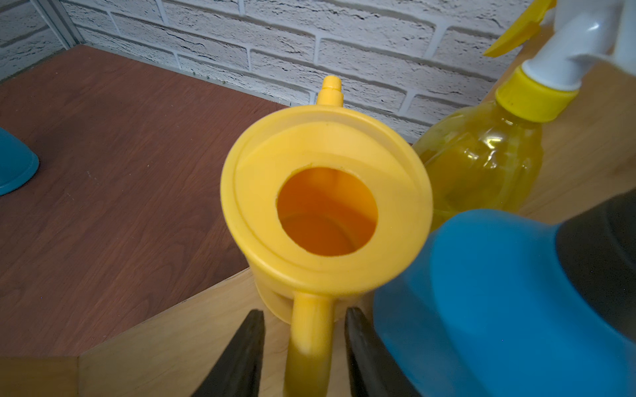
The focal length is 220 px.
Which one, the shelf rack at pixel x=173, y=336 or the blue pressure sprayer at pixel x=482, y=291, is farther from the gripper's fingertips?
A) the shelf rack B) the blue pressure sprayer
A) the shelf rack
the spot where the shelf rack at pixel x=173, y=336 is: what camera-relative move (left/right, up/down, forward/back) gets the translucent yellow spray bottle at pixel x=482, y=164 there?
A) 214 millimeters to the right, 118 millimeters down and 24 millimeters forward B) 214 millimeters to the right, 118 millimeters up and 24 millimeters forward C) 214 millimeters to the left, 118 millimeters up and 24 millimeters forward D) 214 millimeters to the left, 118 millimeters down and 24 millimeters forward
D) 214 millimeters to the left, 118 millimeters down and 24 millimeters forward
